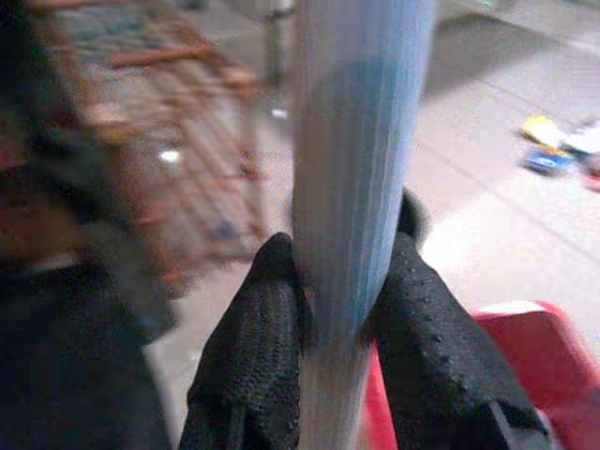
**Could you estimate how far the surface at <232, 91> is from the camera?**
Its depth is about 0.609 meters.

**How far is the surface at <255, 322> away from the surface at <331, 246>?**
About 0.019 meters.

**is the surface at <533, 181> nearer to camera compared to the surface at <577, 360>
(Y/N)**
N

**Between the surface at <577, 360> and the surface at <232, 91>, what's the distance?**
My estimate is 0.609 meters.

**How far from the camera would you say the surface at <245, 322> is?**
Depth: 0.064 meters.

